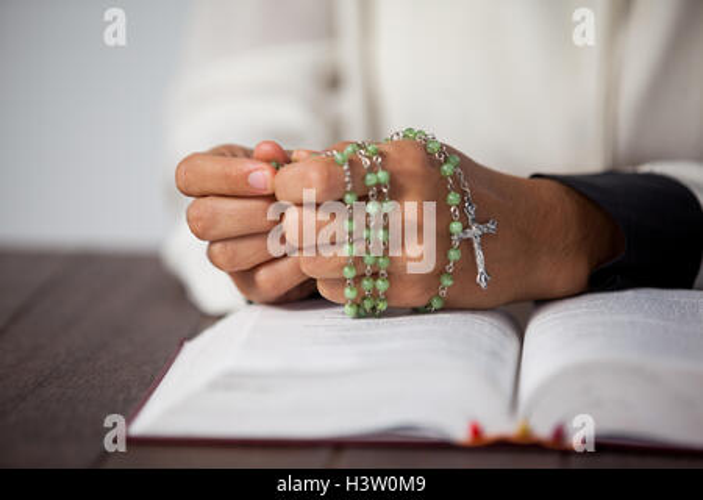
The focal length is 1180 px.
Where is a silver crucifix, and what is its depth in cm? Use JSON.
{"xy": [477, 239], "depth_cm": 56.1}
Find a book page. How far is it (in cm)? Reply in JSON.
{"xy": [339, 377], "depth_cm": 49.8}
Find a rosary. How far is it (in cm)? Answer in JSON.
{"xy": [381, 222], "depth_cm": 54.6}
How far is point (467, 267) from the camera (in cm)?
56.6
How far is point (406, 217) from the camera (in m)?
0.547
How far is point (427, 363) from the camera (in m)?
0.497
